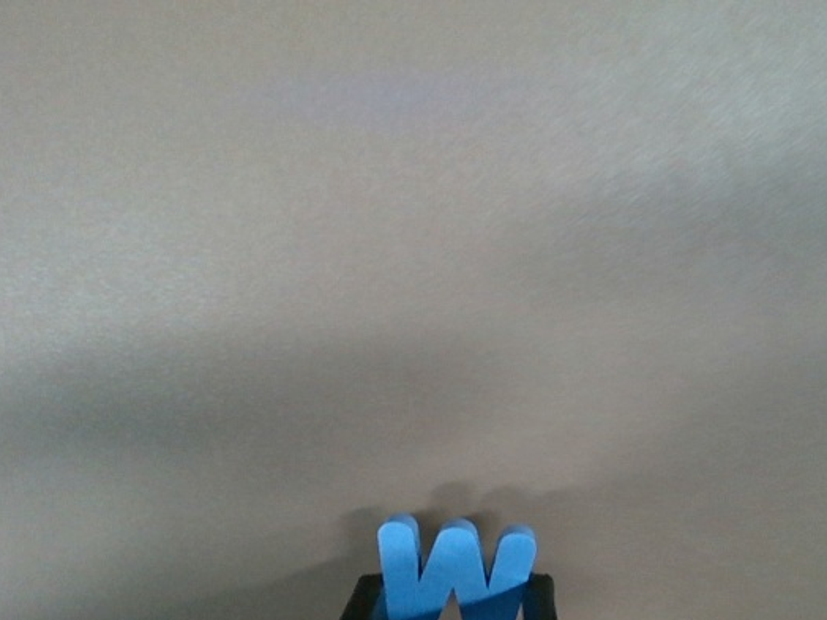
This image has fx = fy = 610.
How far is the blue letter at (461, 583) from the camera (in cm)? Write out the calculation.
Real size ≈ 3.3 cm
Endpoints: (384, 576), (523, 590)
Size in pixels = √((523 − 384)² + (590 − 576)²) = 140 px
Distance from the camera = focal length × real size / size in pixels = 610 × 3.3 / 140 = 14.4 cm
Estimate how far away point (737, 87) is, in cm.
15.8
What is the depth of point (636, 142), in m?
0.159
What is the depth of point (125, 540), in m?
0.174
